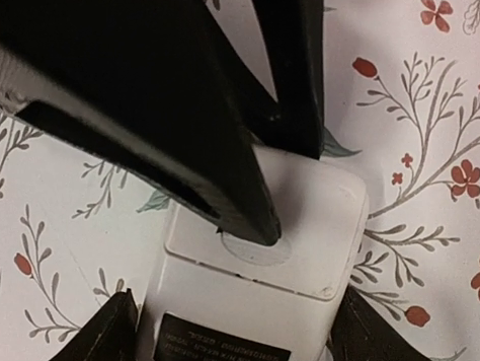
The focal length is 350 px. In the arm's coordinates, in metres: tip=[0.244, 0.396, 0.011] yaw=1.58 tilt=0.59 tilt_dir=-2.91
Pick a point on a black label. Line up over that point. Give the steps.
Black label: at (223, 349)
Spot straight below the gripper: (233, 309)
Error right in the image ≈ -0.001 m
Error up in the image ≈ -0.008 m
Image right, in the arm's axes = (cos(yaw), sin(yaw)) = (cos(1.58), sin(1.58)) = (-0.009, 1.000)
Image up, in the arm's axes = (-sin(yaw), cos(yaw)) = (-1.000, -0.009)
Move = error right * image right + error up * image up = -0.001 * (-0.009, 1.000) + (-0.008) * (-1.000, -0.009) = (0.008, -0.001) m
Target = tip + move = (0.244, 0.396) + (0.008, -0.001) = (0.252, 0.395) m
Length of the move = sqrt(0.008^2 + (-0.001)^2) = 0.008 m
Already lined up (within 0.02 m)? 0.008 < 0.02, so yes
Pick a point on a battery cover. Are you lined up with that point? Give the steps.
Battery cover: at (309, 214)
Spot straight below the gripper: (233, 309)
Error right in the image ≈ 0.021 m
Error up in the image ≈ 0.030 m
Image right, in the arm's axes = (cos(yaw), sin(yaw)) = (cos(1.58), sin(1.58)) = (-0.009, 1.000)
Image up, in the arm's axes = (-sin(yaw), cos(yaw)) = (-1.000, -0.009)
Move = error right * image right + error up * image up = 0.021 * (-0.009, 1.000) + 0.030 * (-1.000, -0.009) = (-0.030, 0.021) m
Target = tip + move = (0.244, 0.396) + (-0.030, 0.021) = (0.214, 0.417) m
Length of the move = sqrt((-0.030)^2 + 0.021^2) = 0.037 m
Lined up (within 0.02 m)? 0.037 >= 0.02, so no
